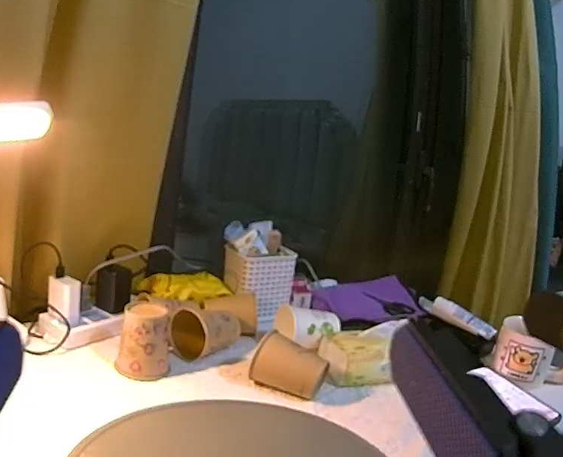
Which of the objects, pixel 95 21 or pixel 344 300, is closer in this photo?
pixel 95 21

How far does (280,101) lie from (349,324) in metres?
0.52

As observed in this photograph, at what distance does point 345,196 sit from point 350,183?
42mm

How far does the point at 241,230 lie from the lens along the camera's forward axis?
780mm

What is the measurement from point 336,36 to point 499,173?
23.60 inches

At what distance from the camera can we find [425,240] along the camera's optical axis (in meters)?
1.33

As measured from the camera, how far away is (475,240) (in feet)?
4.10

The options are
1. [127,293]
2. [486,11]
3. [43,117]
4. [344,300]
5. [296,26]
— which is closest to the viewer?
[43,117]

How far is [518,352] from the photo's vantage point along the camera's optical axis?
1.912ft

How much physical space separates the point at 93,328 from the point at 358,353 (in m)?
0.36

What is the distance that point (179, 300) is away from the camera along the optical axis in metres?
0.65

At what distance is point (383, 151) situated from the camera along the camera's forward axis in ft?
4.50

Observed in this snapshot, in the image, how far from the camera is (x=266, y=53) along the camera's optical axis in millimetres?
926

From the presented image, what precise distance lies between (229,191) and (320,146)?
0.33 m

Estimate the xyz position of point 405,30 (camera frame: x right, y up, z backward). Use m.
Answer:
(0.406, 0.601, -1.295)

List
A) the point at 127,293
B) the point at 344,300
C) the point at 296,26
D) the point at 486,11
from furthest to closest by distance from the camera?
1. the point at 486,11
2. the point at 296,26
3. the point at 344,300
4. the point at 127,293

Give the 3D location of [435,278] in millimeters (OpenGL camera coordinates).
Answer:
(469, -152, -1327)

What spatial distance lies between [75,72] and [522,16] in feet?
4.29

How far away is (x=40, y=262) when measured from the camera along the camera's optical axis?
0.58 metres

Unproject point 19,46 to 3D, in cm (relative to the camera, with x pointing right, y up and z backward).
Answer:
(-31.3, 22.2, -45.7)

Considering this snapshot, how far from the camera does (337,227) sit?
1.30 metres

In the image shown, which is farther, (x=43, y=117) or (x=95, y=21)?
(x=95, y=21)

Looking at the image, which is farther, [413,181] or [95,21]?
[413,181]
